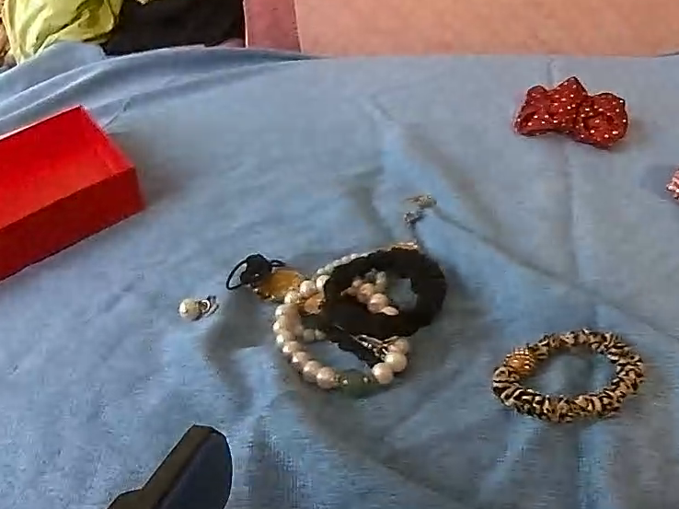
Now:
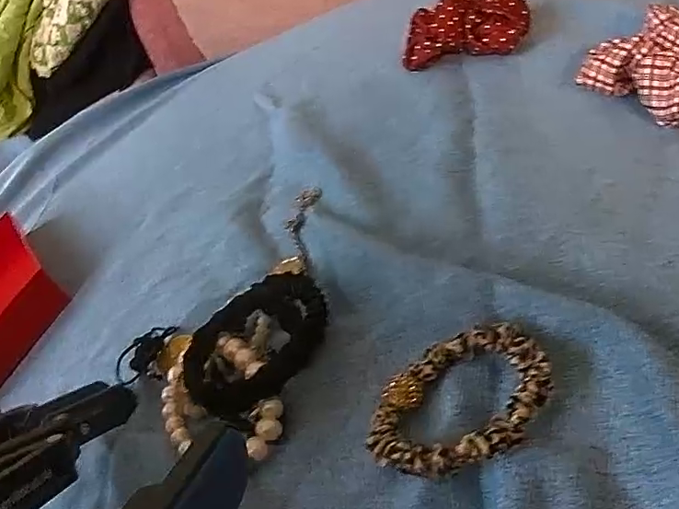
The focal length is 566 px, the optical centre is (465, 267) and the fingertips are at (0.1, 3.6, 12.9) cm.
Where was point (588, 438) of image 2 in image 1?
[659, 422]
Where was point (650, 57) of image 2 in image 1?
out of view
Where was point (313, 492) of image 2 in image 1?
[432, 417]
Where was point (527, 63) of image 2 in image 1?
[619, 161]
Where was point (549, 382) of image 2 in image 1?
[642, 376]
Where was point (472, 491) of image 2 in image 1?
[572, 439]
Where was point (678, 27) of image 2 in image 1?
out of view
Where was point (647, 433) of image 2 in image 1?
out of view
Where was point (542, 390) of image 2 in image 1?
[637, 380]
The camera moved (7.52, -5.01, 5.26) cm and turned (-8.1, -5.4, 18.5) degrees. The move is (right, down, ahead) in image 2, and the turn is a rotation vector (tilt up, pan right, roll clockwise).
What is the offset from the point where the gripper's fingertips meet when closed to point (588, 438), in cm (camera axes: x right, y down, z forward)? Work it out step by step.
Same point in image 1: (659, 422)
Lens distortion: large, but it has little effect on this depth
Corrected for the turn = (659, 422) rotated by (8.1, 5.4, -18.5) degrees = (743, 266)
Parallax in y = 266 - 438 = -172 px
Pixels from centre = 266 - 267 = -1 px
Depth = (focal length * move down - pixels from centre * move ahead) / parallax = (566 * (-5.01) - (-1) * 5.26) / (-172) = (-2835.66 - (-5.26)) / (-172) = -2830.4 / (-172) = 16.5 cm
Right of the camera ~ 3.8 cm
Down from the camera ~ 5.2 cm
From the fingertips = (right, down, depth) - fingertips = (3.8, 5.2, 16.5) - (0.1, 3.6, 12.9) = (3.7, 1.6, 3.6) cm
Between the fingers? no
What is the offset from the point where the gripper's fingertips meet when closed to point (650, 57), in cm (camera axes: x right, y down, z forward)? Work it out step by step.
Same point in image 1: out of view, so can't triangulate
Depth ~ 24.2 cm
Right of the camera ~ 8.7 cm
Down from the camera ~ -9.9 cm
From the fingertips = (right, down, depth) - fingertips = (8.7, -9.9, 24.2) - (0.1, 3.6, 12.9) = (8.6, -13.5, 11.3) cm
Between the fingers? no
